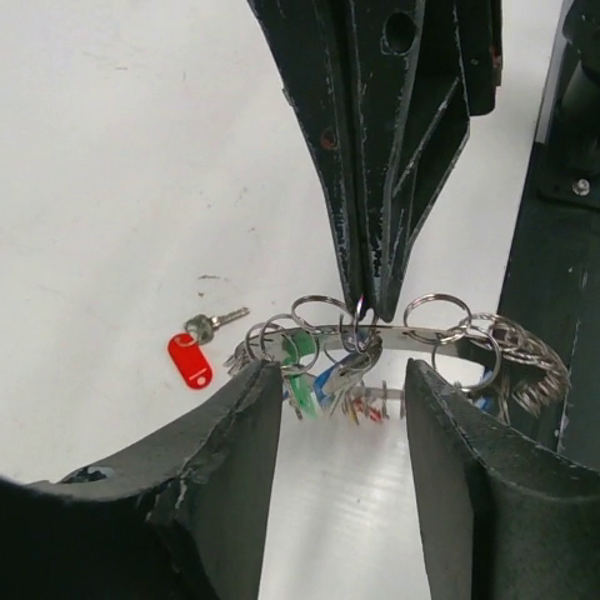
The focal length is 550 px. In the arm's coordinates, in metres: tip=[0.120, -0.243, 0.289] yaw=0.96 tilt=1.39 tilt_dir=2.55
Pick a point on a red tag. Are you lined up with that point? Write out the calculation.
Red tag: at (183, 349)
Going straight down, the gripper lands at: (373, 514)
Error right in the picture ≈ -0.144 m
Error up in the picture ≈ 0.117 m
Picture right, in the arm's axes = (cos(yaw), sin(yaw)) = (cos(0.96), sin(0.96)) = (0.574, 0.819)
Picture up, in the arm's axes = (-sin(yaw), cos(yaw)) = (-0.819, 0.574)
Move = error right × picture right + error up × picture up = -0.144 × (0.574, 0.819) + 0.117 × (-0.819, 0.574) = (-0.178, -0.051) m
New position = tip + move = (0.120, -0.243) + (-0.178, -0.051) = (-0.058, -0.294) m
Distance to move = √((-0.178)² + (-0.051)²) = 0.185 m
Lined up (within 0.02 m)? 0.185 ≥ 0.02, so no
